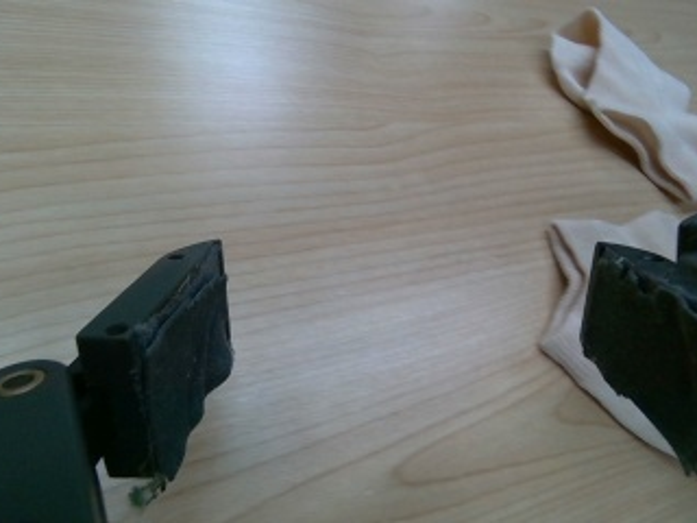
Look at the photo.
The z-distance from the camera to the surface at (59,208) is 14 cm.
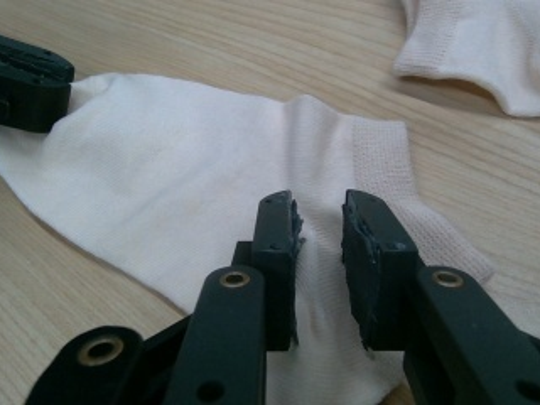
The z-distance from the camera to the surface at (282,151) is 13 cm.
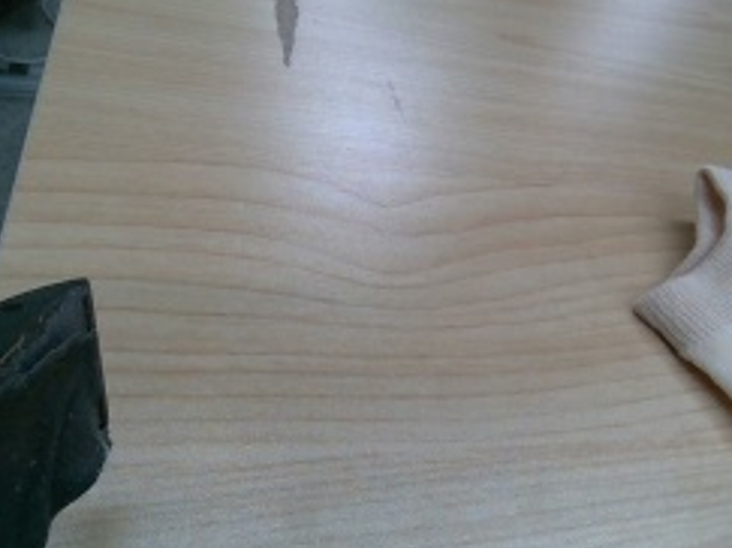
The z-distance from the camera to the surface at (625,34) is 30 cm.
